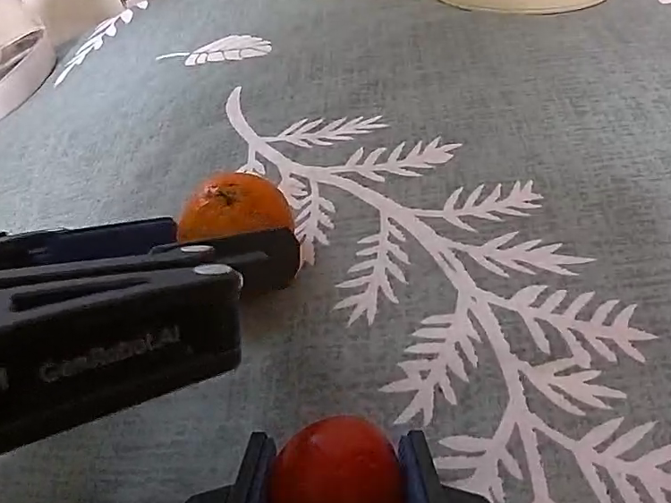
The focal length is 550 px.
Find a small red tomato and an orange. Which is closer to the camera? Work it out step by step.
Small red tomato: at (339, 474), depth ≈ 10.4 cm
Orange: at (230, 203), depth ≈ 16.4 cm
Depths: 10.4 < 16.4
Answer: small red tomato
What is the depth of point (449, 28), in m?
0.275
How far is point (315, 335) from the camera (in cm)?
16.0
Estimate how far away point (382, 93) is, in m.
0.238
